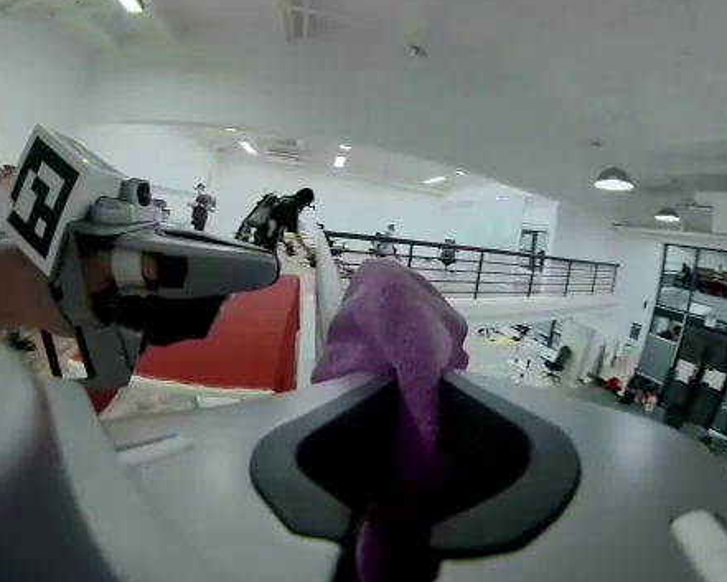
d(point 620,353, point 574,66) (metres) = 7.01
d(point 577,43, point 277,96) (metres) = 3.57
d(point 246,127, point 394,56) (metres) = 2.00
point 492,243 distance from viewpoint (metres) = 5.73
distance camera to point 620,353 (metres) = 4.46
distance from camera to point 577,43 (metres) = 1.19
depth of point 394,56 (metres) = 2.23
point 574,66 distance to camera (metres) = 1.51
